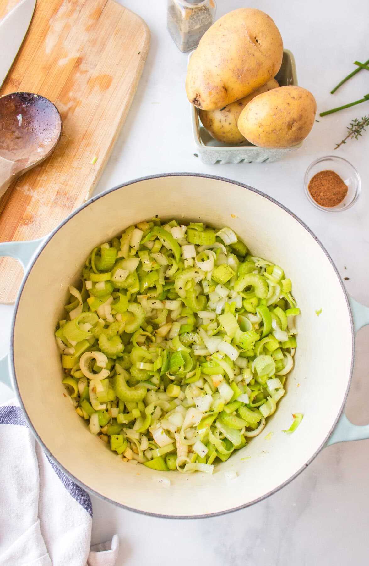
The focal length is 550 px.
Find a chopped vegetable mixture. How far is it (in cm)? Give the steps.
Position in the image: (177, 345)
Endpoints: (161, 469), (193, 224)
Span in pixels = sqrt((193 - 161)^2 + (469 - 224)^2) = 247 px
True span: about 20.8 cm
Depth = focal length * true span / span in pixels = 550 * 20.8 / 247 = 46.3 cm
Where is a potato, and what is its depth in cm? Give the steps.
Position in the image: (233, 59)
Endpoints: (192, 103), (272, 19)
Span in pixels = sqrt((272 - 192)^2 + (103 - 19)^2) = 116 px
True span: about 9.0 cm
Depth = focal length * true span / span in pixels = 550 * 9.0 / 116 = 42.7 cm
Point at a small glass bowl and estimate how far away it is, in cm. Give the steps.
Position in the image: (344, 175)
Endpoints: (316, 160), (355, 201)
Span in pixels = sqrt((355 - 316)^2 + (201 - 160)^2) = 57 px
True span: about 5.4 cm
Depth = focal length * true span / span in pixels = 550 * 5.4 / 57 = 52.1 cm
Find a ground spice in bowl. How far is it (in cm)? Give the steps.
Position in the image: (327, 188)
Endpoints: (311, 178), (343, 198)
Span in pixels = sqrt((343 - 311)^2 + (198 - 178)^2) = 38 px
True span: about 3.6 cm
Depth = focal length * true span / span in pixels = 550 * 3.6 / 38 = 52.1 cm
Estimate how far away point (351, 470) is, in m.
0.52
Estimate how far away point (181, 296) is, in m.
0.47
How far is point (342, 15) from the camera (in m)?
0.54
